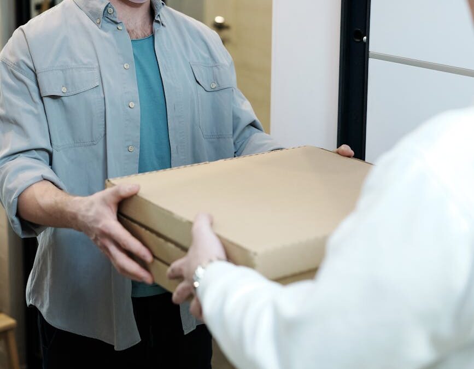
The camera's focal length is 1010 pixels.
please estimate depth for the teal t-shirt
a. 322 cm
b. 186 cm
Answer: b
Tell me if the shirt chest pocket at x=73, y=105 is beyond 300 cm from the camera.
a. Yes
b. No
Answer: b
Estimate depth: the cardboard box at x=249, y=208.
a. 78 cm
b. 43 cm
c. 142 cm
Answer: c
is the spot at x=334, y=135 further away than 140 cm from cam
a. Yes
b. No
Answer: a
